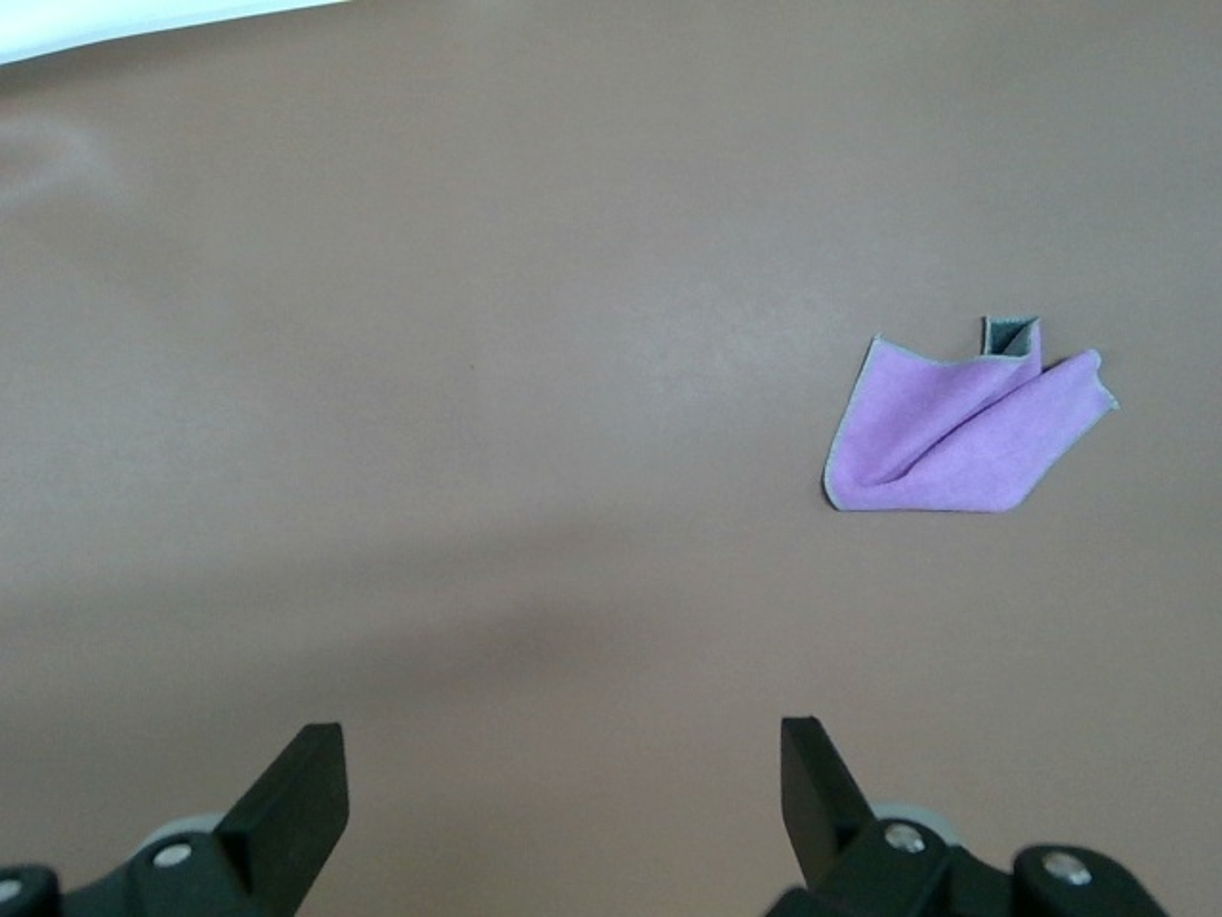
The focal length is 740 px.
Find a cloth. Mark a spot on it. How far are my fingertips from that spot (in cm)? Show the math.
Where the fingertips would meet: at (567, 730), depth ≈ 16.4 cm
Cloth: at (965, 434), depth ≈ 60.6 cm
Forward = object depth - fingertip depth = 60.6 - 16.4 = 44.2 cm
Right of the fingertips ≈ 29.9 cm
Down from the fingertips ≈ -8.2 cm
Distance = √(forward² + right² + down²) = √(44.2² + 29.9² + (-8.2)²) = 54.0 cm
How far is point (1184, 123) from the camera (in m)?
0.60
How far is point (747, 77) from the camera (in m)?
0.60
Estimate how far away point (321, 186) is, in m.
0.62
